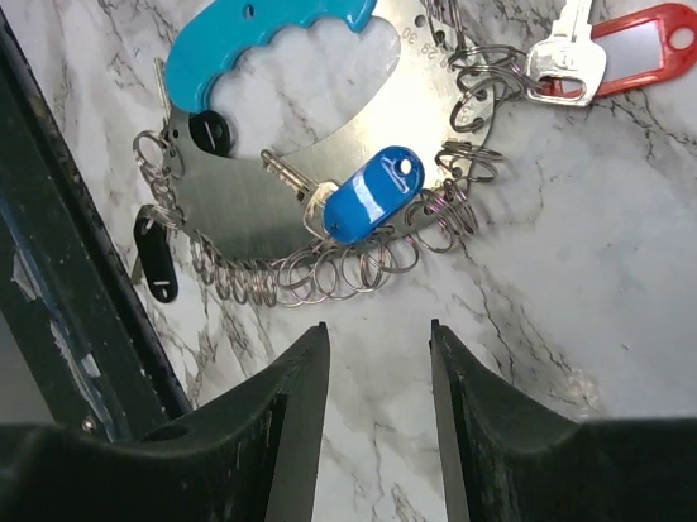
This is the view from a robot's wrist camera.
(1) Calling sorted(objects, key=lambda o: o.y) on pixel coordinates with y pointing down, which is first, the red-tagged key at 624,51 or the blue-headed key at 375,192?
Solution: The red-tagged key.
(2) To make the blue-headed key at 375,192's bounding box enclose the red-tagged key at 624,51 as well, do you extend it on the left or right side?
Solution: Right.
(3) Going from the bottom of the image toward the top, which do you get to later: the blue-headed key at 375,192 or the red-tagged key at 624,51?
Solution: The red-tagged key.
(4) A crop window starts centred on the image; to bring it closer to the red-tagged key at 624,51, should it slide right or left?
Solution: Right.
